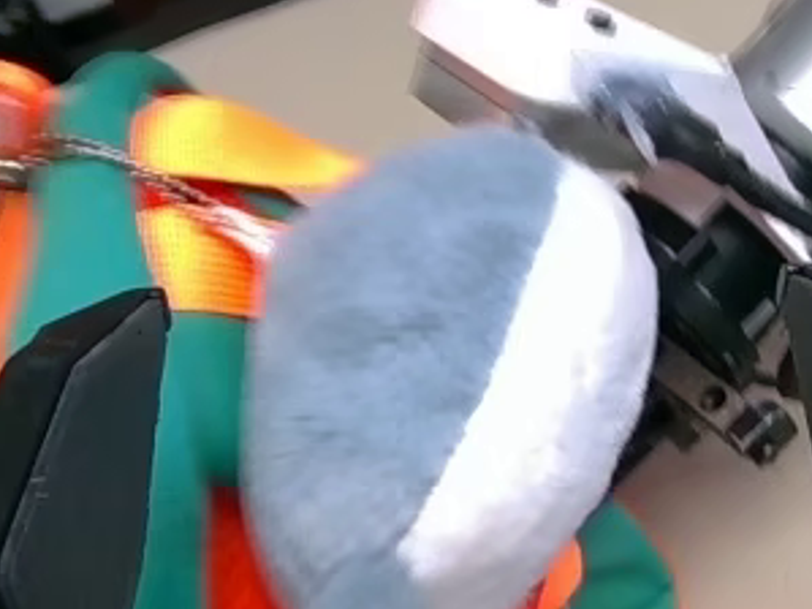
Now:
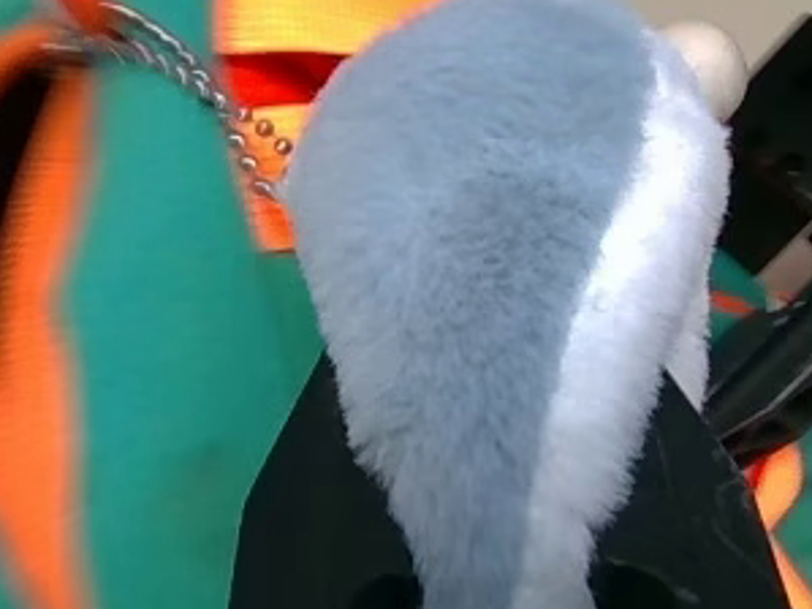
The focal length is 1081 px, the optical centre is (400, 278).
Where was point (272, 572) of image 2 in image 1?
on the gripper
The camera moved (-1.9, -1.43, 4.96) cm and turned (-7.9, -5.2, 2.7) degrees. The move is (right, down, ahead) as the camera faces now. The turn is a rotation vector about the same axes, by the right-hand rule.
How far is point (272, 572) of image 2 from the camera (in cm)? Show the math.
In image 1: it moves with the camera, so can't triangulate
Depth by eye ≈ 8.3 cm
